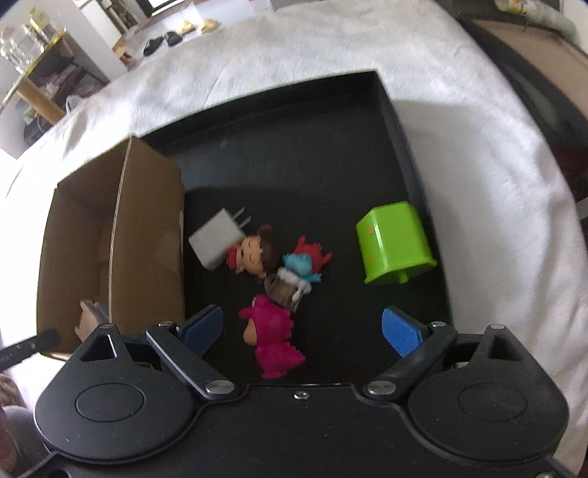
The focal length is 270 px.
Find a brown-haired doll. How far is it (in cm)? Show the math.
Location: (256, 256)
Opposite edges: (244, 239), (268, 272)
Size in the image = sqrt((268 - 244)^2 + (272 - 239)^2) = 41 px
True size: about 3.5 cm
Depth = focal length * true size / size in the image = 270 * 3.5 / 41 = 23.0 cm
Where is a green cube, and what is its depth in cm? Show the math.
Location: (390, 234)
Opposite edges: (386, 205), (403, 283)
Size in the image = sqrt((403 - 386)^2 + (283 - 205)^2) = 80 px
True size: about 6.0 cm
Depth = focal length * true size / size in the image = 270 * 6.0 / 80 = 20.2 cm
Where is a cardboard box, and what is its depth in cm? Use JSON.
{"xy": [139, 188], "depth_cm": 21.2}
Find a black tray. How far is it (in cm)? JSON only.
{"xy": [309, 155], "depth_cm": 27.4}
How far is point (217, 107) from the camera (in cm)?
28.7
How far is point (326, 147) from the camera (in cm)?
27.3
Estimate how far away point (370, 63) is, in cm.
31.5
